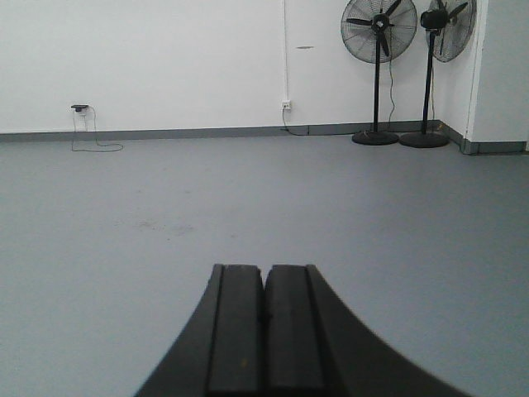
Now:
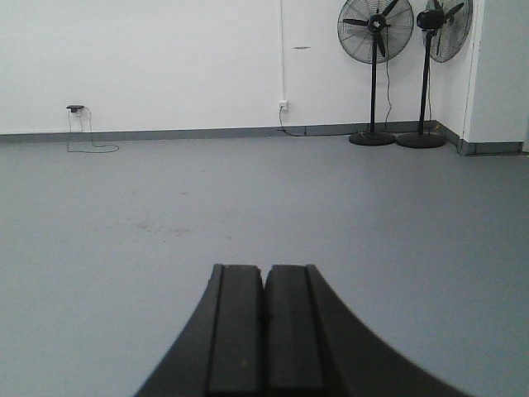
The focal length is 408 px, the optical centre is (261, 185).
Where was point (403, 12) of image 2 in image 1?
[407, 12]
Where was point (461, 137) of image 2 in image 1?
[464, 137]
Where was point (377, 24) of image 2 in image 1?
[380, 24]
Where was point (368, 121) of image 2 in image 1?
[371, 120]
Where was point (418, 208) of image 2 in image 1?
[421, 208]
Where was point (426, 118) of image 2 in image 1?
[430, 118]
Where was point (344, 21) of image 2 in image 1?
[347, 20]
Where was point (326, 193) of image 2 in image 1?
[329, 192]
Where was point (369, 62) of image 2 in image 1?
[373, 62]
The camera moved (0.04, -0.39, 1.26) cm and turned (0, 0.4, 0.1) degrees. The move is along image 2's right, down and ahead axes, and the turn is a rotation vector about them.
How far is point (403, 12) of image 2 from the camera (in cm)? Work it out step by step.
In image 1: (407, 12)
Lens distortion: small
With the camera's turn undone = (407, 12) rotated by (0, -0.4, -0.1) degrees = (403, 12)
Disparity in x = 403 - 403 = 0 px, too small to triangulate
Depth by eye ~ 328.4 cm
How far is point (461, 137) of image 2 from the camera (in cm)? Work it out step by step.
In image 1: (464, 137)
Lens distortion: small
With the camera's turn undone = (464, 137) rotated by (0, -0.4, -0.1) degrees = (460, 137)
Disparity in x = 460 - 461 = -1 px, too small to triangulate
Depth by eye ~ 306.5 cm
